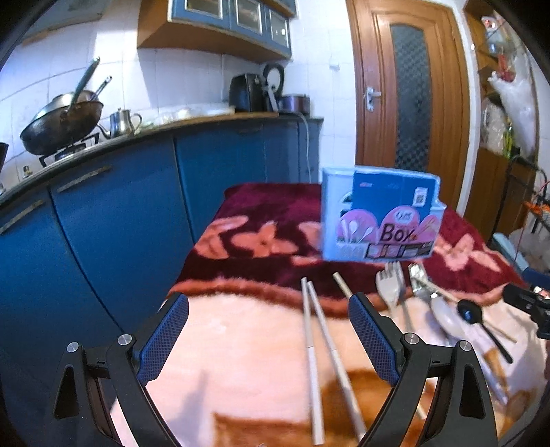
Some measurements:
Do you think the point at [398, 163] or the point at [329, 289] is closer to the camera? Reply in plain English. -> In the depth comparison of the point at [398, 163] and the point at [329, 289], the closer one is the point at [329, 289].
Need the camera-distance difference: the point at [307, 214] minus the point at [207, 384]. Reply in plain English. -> Along the optical axis, the point at [307, 214] is offset behind the point at [207, 384] by 254mm.
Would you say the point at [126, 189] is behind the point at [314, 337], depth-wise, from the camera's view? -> yes
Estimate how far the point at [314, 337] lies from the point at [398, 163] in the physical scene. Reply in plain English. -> Between the point at [398, 163] and the point at [314, 337], the distance is 1507mm.
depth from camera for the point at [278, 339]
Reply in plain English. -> The range from the camera to the point at [278, 339] is 177mm.
